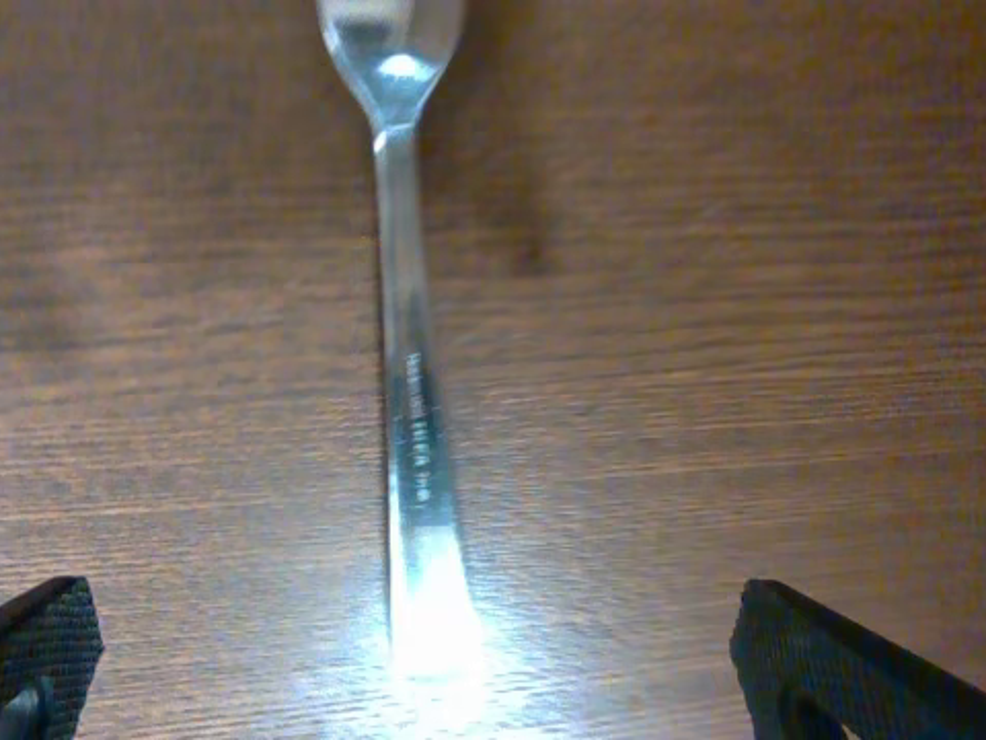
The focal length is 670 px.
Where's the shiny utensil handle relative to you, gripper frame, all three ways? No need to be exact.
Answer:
right 6 millimetres, down 45 millimetres, forward 42 millimetres
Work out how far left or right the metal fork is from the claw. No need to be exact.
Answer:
left 4 millimetres
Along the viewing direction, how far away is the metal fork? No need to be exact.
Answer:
119 millimetres
